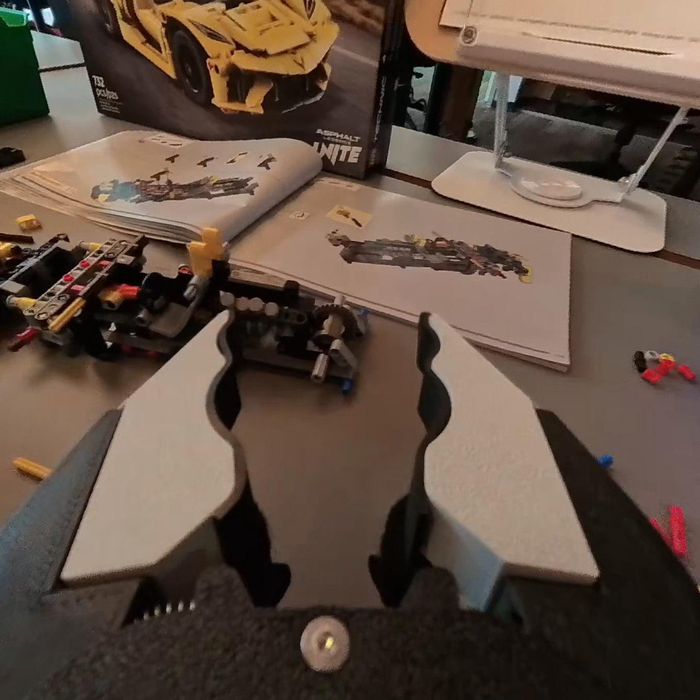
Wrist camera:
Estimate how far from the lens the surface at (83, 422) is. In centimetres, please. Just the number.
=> 20.4
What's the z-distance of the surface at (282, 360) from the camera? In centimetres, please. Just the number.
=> 23.7
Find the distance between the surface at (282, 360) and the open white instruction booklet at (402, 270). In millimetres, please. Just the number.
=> 140
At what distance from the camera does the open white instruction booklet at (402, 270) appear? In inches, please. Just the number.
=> 13.0
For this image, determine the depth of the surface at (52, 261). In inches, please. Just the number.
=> 10.2
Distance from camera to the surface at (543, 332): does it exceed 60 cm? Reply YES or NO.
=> NO
